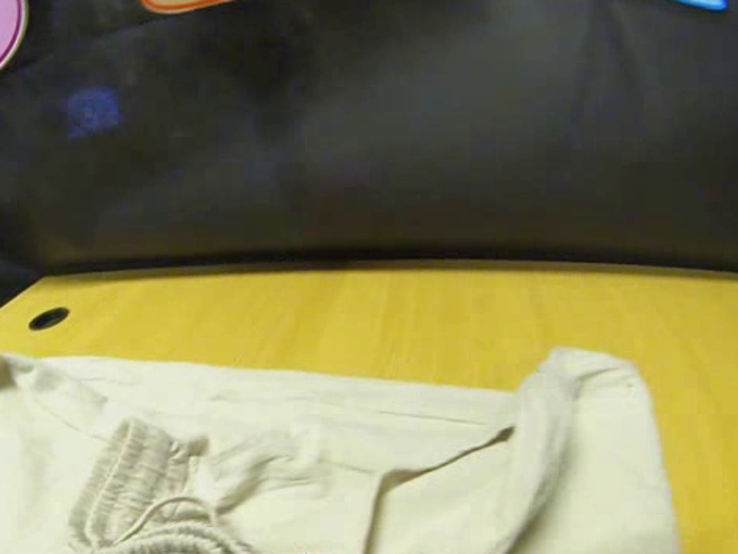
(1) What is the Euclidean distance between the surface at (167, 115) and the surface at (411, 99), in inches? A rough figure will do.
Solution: 9
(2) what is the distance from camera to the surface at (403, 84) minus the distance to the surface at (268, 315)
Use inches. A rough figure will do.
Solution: -3
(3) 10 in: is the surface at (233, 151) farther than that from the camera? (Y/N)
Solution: Y
